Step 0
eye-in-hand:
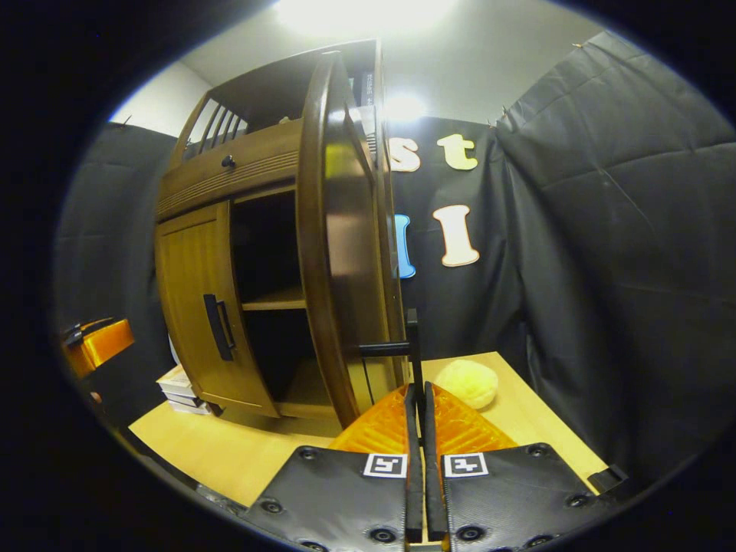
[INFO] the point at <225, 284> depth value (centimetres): 38.9
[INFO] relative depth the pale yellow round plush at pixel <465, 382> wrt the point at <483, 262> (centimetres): -55.9
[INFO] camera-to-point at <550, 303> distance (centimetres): 71.5
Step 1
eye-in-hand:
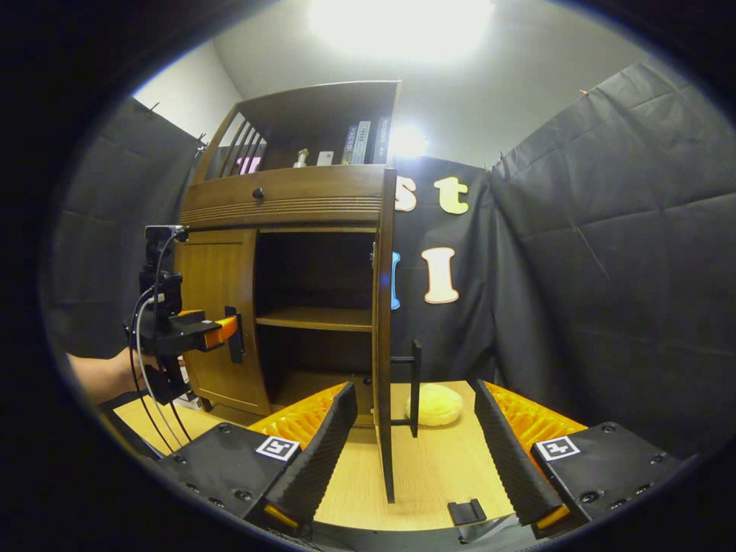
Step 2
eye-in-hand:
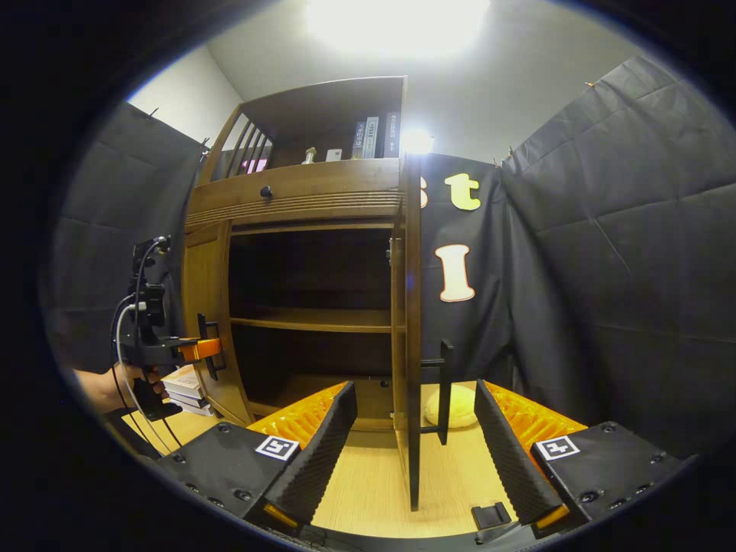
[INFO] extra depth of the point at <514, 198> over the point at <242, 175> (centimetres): 53.3
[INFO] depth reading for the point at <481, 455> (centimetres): 39.1
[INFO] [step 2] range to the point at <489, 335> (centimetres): 111.4
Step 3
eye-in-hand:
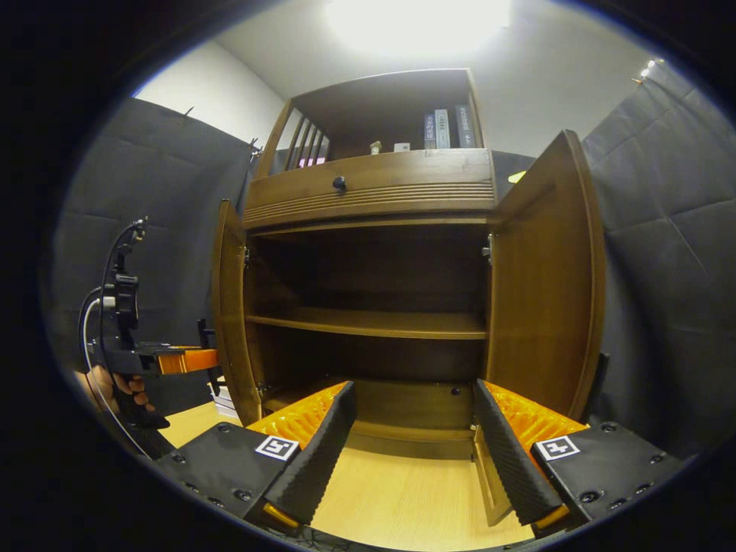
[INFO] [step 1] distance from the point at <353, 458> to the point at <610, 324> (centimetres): 79.8
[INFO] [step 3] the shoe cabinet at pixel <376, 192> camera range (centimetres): 42.2
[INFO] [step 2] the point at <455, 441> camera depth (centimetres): 47.1
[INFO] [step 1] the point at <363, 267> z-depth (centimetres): 85.1
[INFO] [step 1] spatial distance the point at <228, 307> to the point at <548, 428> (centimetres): 55.3
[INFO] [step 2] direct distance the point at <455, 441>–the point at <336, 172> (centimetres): 78.1
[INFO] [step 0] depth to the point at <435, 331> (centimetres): 109.7
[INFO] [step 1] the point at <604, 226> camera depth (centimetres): 42.4
